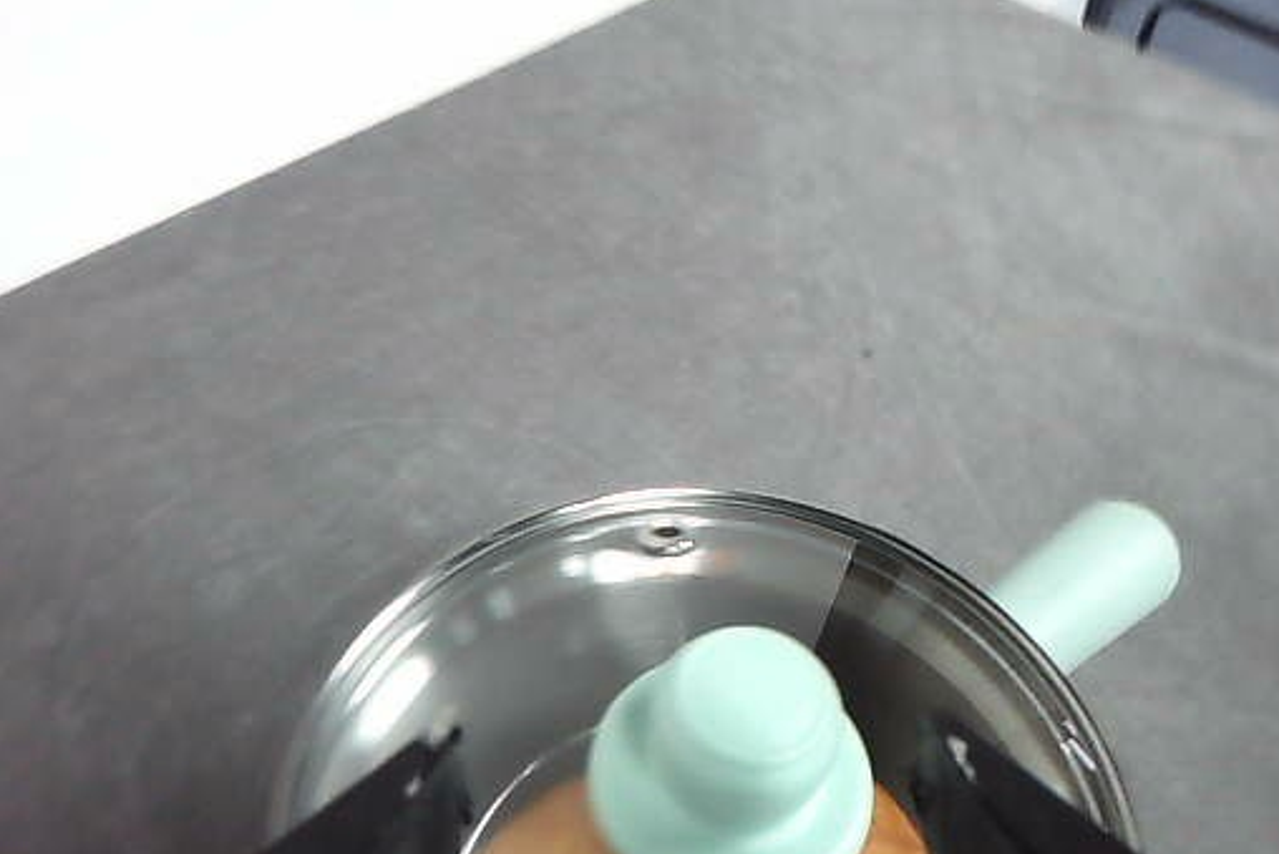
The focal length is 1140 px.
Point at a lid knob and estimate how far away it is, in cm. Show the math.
Pixel: (731, 767)
Edge pixels: (608, 842), (848, 721)
Apparent span = √((848 − 608)² + (842 − 721)²) = 269 px
True span ≈ 4.5 cm
Depth = focal length × true span / apparent span = 1140 × 4.5 / 269 = 19.1 cm
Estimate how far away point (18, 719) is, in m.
0.36
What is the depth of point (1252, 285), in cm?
59.1
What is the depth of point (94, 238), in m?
0.52
